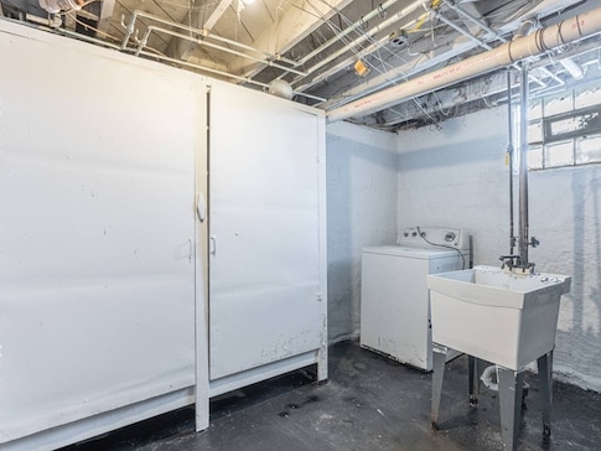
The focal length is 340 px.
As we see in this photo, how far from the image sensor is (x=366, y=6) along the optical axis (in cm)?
181

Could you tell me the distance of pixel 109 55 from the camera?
1696 millimetres

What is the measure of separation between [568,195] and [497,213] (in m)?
0.52

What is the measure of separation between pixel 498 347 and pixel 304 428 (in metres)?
1.15

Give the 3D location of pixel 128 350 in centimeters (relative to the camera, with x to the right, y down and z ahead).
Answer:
(-84, 62, 174)

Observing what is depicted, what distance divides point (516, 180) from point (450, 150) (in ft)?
2.16

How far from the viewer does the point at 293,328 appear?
227 cm

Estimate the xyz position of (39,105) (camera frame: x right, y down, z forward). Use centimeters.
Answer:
(-111, -51, 155)

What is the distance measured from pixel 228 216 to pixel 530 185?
228 cm

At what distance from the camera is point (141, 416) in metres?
1.81

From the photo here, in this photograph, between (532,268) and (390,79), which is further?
(390,79)

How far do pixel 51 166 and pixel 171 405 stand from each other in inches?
52.4

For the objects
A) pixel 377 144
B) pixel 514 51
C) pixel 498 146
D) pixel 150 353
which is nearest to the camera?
pixel 514 51

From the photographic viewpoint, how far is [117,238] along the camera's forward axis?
1707 mm

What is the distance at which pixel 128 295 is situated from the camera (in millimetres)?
1736

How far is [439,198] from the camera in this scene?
10.3ft

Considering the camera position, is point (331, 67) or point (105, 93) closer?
point (105, 93)

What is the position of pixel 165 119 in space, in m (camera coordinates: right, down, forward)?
(-0.70, -0.55, 1.83)

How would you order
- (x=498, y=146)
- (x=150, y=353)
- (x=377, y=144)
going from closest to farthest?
(x=150, y=353)
(x=498, y=146)
(x=377, y=144)

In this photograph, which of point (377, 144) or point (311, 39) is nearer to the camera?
point (311, 39)

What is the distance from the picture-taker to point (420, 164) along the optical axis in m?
3.31

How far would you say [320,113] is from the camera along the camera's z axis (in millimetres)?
2408

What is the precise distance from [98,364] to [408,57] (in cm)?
241
